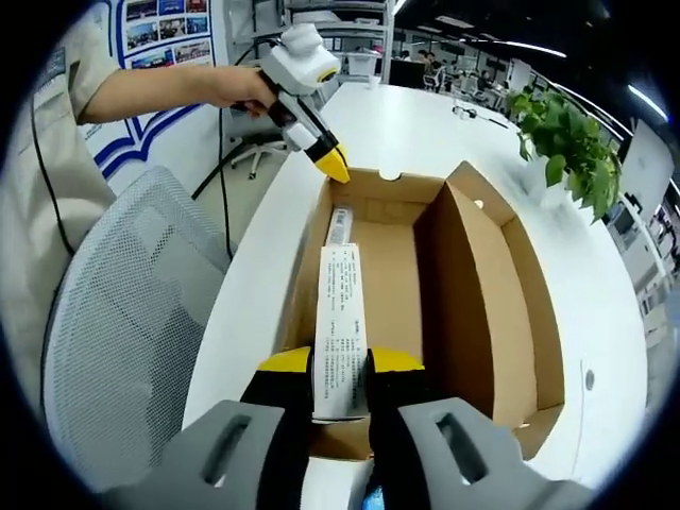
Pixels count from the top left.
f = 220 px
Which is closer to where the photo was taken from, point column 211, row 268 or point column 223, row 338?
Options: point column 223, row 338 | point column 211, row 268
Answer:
point column 223, row 338
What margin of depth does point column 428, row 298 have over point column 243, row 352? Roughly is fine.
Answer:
4 centimetres
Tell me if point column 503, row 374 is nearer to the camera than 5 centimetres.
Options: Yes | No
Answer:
No
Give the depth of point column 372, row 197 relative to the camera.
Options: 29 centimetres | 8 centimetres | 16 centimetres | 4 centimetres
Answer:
29 centimetres
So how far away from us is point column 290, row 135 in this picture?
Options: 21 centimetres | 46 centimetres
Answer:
21 centimetres
